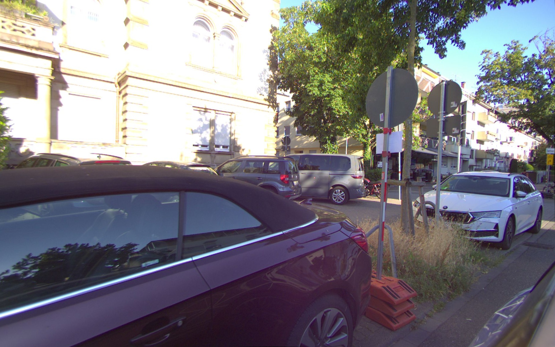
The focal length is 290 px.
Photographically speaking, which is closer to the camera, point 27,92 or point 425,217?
point 425,217

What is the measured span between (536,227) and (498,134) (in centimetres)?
5264

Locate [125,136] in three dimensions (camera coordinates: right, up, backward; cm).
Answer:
(-585, 127, -1132)

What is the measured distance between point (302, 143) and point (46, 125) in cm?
2356

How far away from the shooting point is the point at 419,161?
33832 mm

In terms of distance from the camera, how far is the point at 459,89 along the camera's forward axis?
4804mm

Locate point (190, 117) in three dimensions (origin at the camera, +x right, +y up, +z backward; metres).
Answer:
(-3.72, 2.24, -12.73)

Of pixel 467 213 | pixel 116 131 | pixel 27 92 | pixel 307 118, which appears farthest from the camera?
pixel 307 118

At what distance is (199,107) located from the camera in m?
13.1

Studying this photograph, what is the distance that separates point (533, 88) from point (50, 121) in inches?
1108

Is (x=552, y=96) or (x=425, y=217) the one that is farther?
(x=552, y=96)

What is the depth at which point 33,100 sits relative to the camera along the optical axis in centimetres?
1047

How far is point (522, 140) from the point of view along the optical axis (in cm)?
6444

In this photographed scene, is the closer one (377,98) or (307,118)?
(377,98)

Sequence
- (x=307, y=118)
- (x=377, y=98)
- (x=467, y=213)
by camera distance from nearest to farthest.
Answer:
(x=377, y=98)
(x=467, y=213)
(x=307, y=118)

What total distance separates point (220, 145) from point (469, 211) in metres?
10.9

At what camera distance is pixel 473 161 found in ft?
140

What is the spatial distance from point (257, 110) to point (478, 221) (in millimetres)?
11566

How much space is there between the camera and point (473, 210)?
5.45m

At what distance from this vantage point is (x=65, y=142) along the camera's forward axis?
996 cm

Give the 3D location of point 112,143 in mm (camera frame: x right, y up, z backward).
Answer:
(-6120, 958, -10872)

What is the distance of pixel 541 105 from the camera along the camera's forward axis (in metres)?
19.6

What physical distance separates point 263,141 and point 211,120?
3157mm
